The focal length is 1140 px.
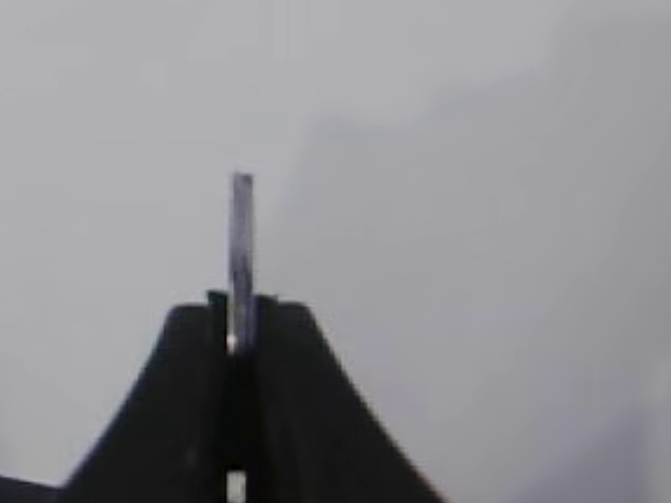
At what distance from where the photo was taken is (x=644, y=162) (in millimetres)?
361

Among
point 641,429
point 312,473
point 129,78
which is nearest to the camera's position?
point 312,473

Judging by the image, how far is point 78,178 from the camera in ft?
1.452

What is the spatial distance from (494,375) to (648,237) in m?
0.061

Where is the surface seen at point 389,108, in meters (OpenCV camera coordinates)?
(0.019, -0.051, 0.406)

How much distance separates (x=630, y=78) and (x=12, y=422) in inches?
9.30

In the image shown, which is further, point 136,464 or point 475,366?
point 475,366

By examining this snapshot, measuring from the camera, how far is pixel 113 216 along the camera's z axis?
42.6cm

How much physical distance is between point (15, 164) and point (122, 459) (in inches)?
15.41

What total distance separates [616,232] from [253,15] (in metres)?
0.178

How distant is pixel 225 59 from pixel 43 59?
0.304 feet

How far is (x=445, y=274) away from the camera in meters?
0.364

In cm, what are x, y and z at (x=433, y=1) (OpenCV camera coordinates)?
(3.7, -9.3, 42.4)

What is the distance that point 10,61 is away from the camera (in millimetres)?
493

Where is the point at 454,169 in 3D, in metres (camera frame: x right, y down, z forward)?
(0.039, -0.027, 0.383)

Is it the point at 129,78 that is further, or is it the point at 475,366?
the point at 129,78

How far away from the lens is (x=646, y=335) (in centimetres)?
33.3

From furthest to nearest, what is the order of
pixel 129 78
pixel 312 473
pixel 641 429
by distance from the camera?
1. pixel 129 78
2. pixel 641 429
3. pixel 312 473

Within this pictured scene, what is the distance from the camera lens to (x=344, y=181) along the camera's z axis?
39.6 cm

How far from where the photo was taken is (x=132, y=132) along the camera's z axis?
444mm

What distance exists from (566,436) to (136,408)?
249 millimetres

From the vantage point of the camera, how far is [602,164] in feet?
1.197

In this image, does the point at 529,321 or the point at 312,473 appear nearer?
the point at 312,473
